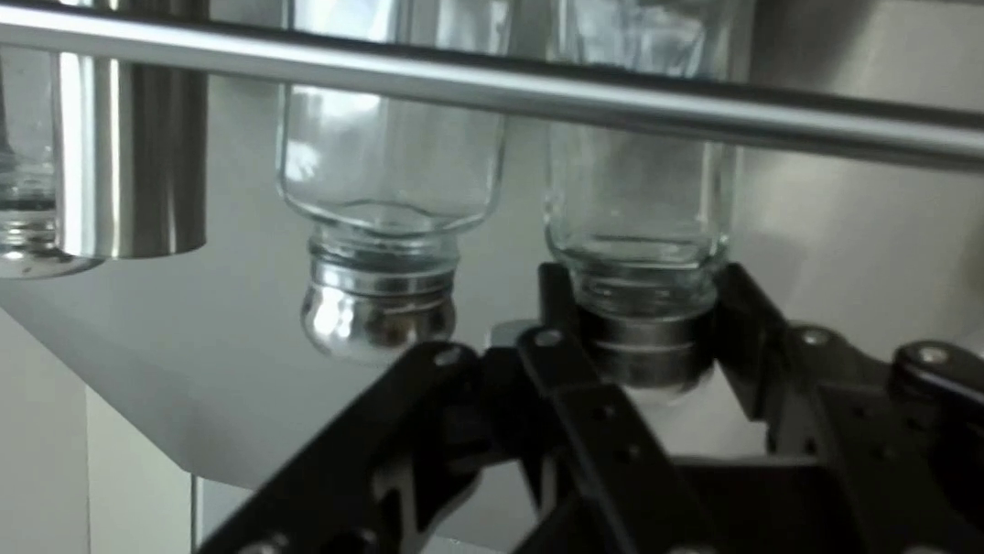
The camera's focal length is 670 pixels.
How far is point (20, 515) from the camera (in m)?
0.66
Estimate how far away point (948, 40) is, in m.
0.18
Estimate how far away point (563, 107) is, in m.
0.11
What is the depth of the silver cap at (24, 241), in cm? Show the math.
Actual span ≈ 1.9 cm
Edges: (19, 278), (30, 209)
Span in the image = √((30 - 19)² + (278 - 209)²) = 70 px
Distance from the camera = focal length · actual span / span in the image = 670 · 1.9 / 70 = 18.2 cm
